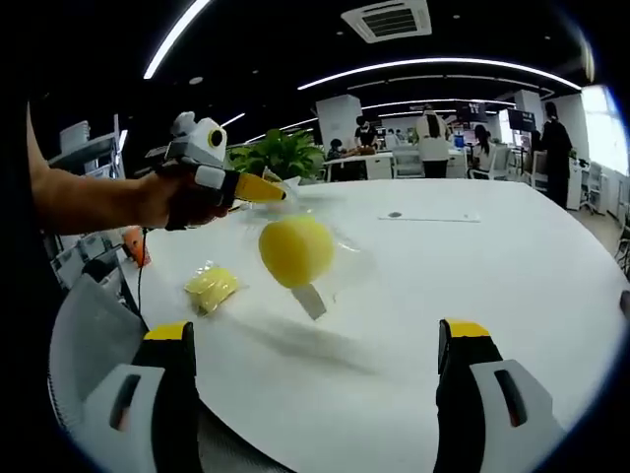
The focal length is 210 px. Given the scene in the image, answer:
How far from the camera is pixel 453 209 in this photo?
527 millimetres

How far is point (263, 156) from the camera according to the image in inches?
28.10

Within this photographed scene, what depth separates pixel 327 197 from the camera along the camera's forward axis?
925 millimetres

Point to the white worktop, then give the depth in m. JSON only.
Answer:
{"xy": [473, 286], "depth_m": 0.244}

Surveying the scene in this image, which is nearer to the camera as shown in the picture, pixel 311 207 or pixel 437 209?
pixel 437 209

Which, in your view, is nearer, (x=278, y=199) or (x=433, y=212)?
(x=278, y=199)

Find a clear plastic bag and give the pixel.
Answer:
[325, 259]

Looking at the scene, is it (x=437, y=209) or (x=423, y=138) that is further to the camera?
(x=423, y=138)

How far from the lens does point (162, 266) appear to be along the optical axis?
0.556 meters

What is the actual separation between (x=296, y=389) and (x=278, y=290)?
198 mm

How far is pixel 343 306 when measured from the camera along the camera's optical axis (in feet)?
0.940

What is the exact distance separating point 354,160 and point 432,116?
1.525 meters

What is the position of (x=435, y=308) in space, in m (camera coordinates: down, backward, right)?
(0.104, -0.235, 0.161)

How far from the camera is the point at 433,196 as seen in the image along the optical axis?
66.8 centimetres

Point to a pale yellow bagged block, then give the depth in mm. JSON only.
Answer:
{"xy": [212, 286], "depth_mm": 328}

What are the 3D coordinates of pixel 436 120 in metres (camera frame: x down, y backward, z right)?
(-1.407, -2.014, 1.506)

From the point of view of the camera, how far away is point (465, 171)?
2.433 meters

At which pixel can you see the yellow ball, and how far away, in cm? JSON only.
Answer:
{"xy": [294, 250], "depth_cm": 19.2}

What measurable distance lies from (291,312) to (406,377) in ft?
0.619

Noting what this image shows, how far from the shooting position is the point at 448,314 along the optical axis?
218mm

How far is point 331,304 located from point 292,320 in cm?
6.2
